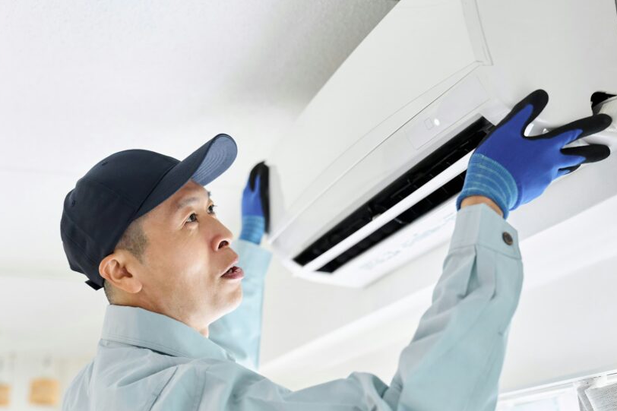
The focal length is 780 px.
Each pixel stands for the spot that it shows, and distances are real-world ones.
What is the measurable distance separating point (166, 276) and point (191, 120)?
2.59 feet

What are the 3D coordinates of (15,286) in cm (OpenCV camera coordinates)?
(-120, 33, 320)

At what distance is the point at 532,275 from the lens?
1488 mm

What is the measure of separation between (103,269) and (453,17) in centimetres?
66

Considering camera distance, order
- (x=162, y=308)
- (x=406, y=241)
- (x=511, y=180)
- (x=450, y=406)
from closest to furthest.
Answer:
(x=450, y=406) → (x=511, y=180) → (x=162, y=308) → (x=406, y=241)

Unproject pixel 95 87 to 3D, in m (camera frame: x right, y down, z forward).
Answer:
(-0.49, -0.27, 1.80)

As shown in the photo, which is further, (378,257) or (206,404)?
(378,257)

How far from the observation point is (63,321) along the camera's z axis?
3.85 metres

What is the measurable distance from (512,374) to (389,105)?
2.10 ft

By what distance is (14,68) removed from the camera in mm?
1707

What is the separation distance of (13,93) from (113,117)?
0.24 m

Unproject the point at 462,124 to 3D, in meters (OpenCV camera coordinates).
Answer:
(0.22, -0.12, 1.14)

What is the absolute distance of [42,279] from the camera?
3.13 metres

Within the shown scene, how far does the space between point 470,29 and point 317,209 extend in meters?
0.56

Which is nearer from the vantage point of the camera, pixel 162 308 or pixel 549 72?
pixel 549 72

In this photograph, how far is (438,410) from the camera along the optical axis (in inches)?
32.5

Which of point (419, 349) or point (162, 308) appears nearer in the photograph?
point (419, 349)

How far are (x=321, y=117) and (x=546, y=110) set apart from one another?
56 centimetres

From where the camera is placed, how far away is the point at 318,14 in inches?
61.5

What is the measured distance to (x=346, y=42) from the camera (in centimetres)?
166

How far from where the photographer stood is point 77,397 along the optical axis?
1.22 meters

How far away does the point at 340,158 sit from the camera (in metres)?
1.41

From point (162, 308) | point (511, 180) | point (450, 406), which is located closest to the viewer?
point (450, 406)
